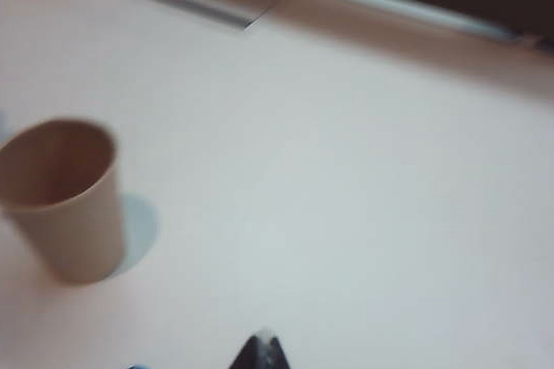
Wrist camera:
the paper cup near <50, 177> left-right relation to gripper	left
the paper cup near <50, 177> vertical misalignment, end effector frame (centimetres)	10 down
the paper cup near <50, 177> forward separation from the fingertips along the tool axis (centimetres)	20
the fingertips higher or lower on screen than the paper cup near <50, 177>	lower
